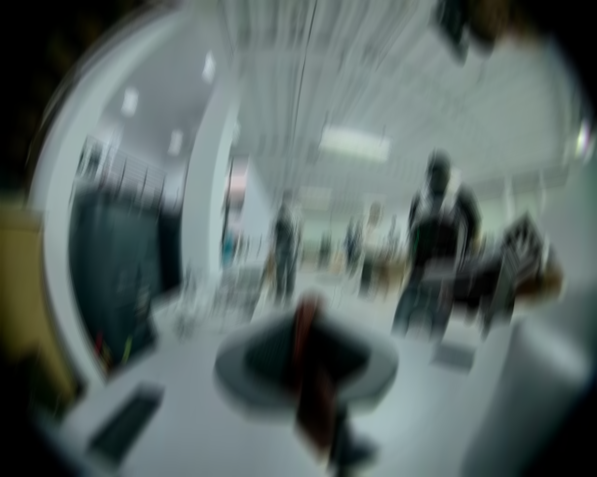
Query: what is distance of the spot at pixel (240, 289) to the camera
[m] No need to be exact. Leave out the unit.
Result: 0.8
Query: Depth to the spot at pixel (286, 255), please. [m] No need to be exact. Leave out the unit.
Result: 2.2
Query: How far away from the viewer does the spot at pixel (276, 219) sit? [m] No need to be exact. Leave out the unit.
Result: 2.2
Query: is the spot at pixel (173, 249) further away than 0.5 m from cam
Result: yes
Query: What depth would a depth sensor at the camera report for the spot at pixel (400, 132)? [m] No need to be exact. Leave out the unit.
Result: 1.8
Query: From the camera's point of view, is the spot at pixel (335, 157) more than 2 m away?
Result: yes
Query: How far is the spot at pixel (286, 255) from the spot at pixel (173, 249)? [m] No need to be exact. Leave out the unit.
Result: 1.5
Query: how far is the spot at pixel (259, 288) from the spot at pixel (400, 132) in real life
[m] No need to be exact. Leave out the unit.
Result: 3.0
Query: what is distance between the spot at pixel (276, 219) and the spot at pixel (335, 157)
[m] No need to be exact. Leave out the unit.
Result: 1.9
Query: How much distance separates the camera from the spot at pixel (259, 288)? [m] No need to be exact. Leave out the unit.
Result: 0.8
